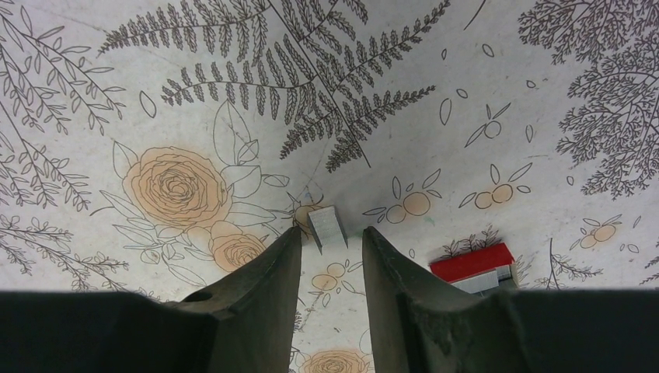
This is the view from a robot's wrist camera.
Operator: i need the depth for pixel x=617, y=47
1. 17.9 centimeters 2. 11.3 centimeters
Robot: 2
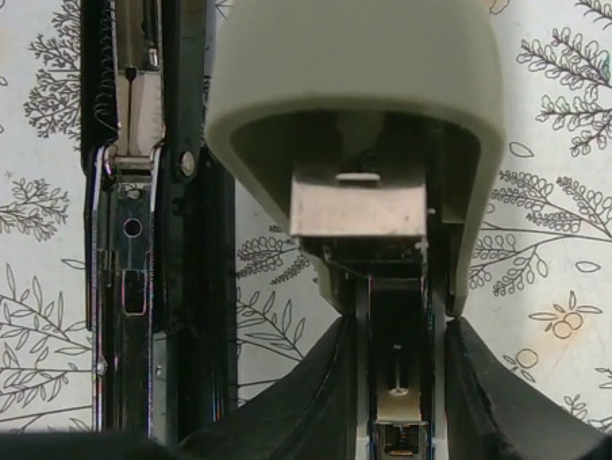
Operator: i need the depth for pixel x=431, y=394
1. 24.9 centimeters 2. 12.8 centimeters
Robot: 2
